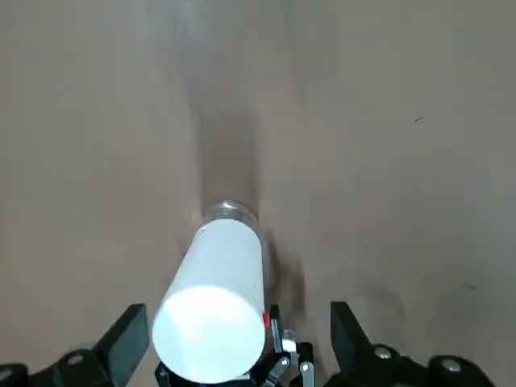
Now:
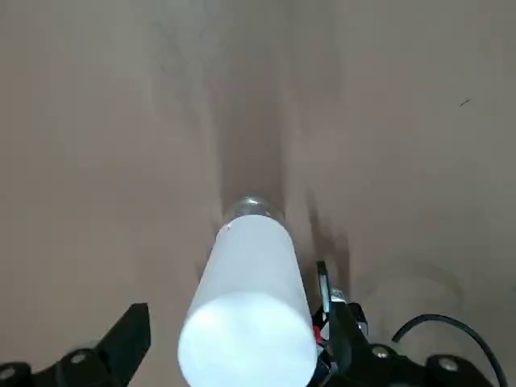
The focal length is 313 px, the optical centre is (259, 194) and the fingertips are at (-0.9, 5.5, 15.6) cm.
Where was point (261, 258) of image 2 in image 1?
[227, 258]
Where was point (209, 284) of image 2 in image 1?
[183, 275]
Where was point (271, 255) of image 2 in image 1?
[237, 256]
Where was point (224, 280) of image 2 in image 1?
[195, 275]
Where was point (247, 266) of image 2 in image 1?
[214, 265]
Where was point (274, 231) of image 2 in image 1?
[244, 235]
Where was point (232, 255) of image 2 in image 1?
[203, 255]
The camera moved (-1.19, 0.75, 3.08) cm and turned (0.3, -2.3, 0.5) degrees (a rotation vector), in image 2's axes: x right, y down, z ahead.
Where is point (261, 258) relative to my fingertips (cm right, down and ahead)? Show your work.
Match in image 1: (227, 258)
Lens distortion: small
Without the rotation = (227, 258) rotated by (-0.3, 2.3, -0.5) degrees = (240, 260)
Disparity in x = 240 - 261 = -21 px
Pixels from centre = 240 - 259 = -19 px
Depth = (focal length * move right - pixels from centre * move ahead) / disparity = (313 * (-1.19) - (-19) * 3.08) / (-21) = (-372.47 - (-58.52)) / (-21) = -313.95 / (-21) = 14.9 cm
Right of the camera = (x - centre x) * depth / focal length = (261 - 259) * 14.9 / 313 = 0.1 cm
Down from the camera = (y - centre y) * depth / focal length = (258 - 194) * 14.9 / 313 = 3.0 cm
Offset = (right, down, depth) - fingertips = (0.1, 3.0, 14.9) - (-0.9, 5.5, 15.6) = (1.0, -2.5, -0.7) cm
Between the fingers? no
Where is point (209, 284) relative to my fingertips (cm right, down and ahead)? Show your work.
Match in image 1: (183, 275)
Lens distortion: small
Without the rotation = (183, 275) rotated by (-0.3, 2.3, -0.5) degrees = (197, 277)
Disparity in x = 197 - 209 = -12 px
Pixels from centre = 197 - 259 = -62 px
Depth = (focal length * move right - pixels from centre * move ahead) / disparity = (313 * (-1.19) - (-62) * 3.08) / (-12) = (-372.47 - (-190.96)) / (-12) = -181.51 / (-12) = 15.1 cm
Right of the camera = (x - centre x) * depth / focal length = (209 - 259) * 15.1 / 313 = -2.4 cm
Down from the camera = (y - centre y) * depth / focal length = (284 - 194) * 15.1 / 313 = 4.3 cm
Offset = (right, down, depth) - fingertips = (-2.4, 4.3, 15.1) - (-0.9, 5.5, 15.6) = (-1.5, -1.2, -0.5) cm
Between the fingers? maybe
